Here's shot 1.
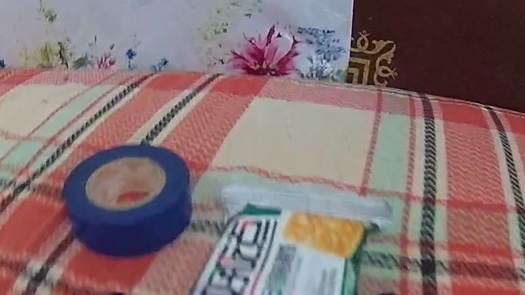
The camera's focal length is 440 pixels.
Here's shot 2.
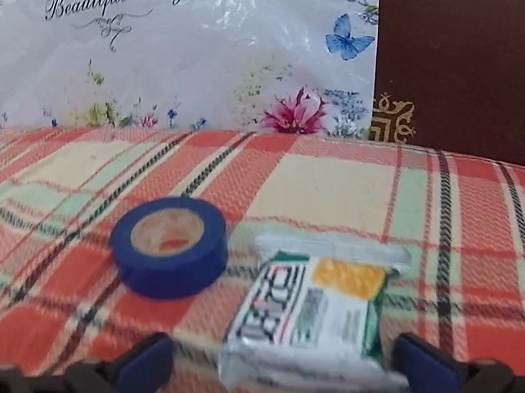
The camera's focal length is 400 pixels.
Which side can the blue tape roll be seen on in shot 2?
left
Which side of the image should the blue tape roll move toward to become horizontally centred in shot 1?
right
